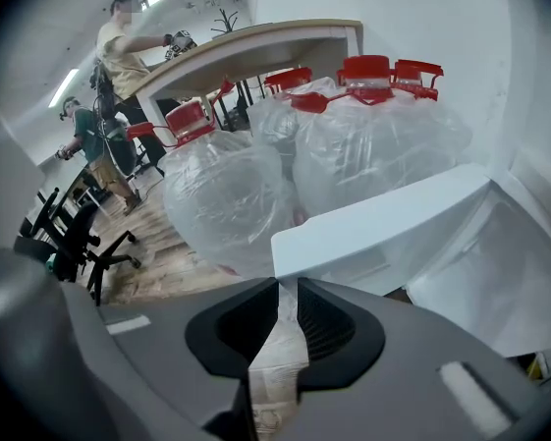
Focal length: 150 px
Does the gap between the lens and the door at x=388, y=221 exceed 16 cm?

No.

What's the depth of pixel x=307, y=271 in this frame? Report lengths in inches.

The depth is 4.0 in.

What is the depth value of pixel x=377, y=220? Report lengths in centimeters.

Its depth is about 10.0 cm.

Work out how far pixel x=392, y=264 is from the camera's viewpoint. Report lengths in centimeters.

Estimated at 10.8 cm.

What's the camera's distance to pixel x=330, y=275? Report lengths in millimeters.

About 106 mm from the camera.

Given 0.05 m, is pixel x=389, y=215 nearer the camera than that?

No.

